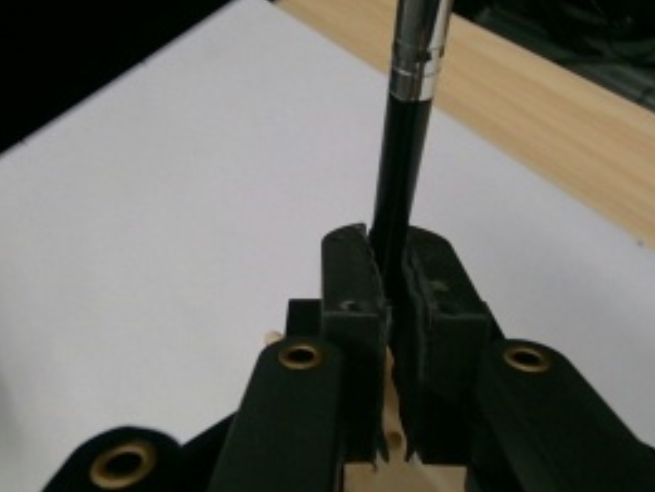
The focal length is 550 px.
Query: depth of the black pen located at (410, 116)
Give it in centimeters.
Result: 8.0
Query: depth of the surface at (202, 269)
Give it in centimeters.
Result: 33.9
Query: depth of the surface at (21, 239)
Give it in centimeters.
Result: 39.6
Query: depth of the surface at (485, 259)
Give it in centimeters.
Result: 30.0
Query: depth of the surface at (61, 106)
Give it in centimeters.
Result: 54.0
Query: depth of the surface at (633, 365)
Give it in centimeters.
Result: 25.3
